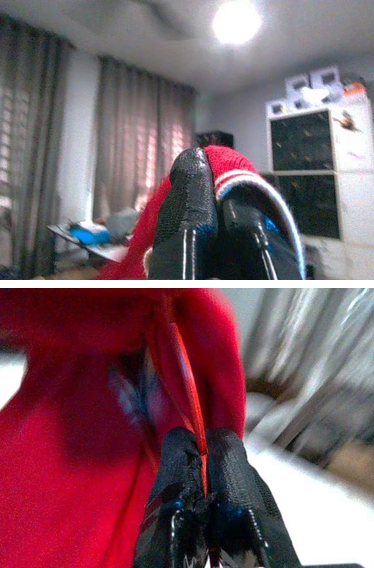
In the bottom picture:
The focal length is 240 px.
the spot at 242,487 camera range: 61 mm.
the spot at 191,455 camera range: 73 mm.
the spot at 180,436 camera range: 82 mm.
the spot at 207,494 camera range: 64 mm.
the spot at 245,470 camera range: 67 mm.
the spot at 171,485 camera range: 63 mm.
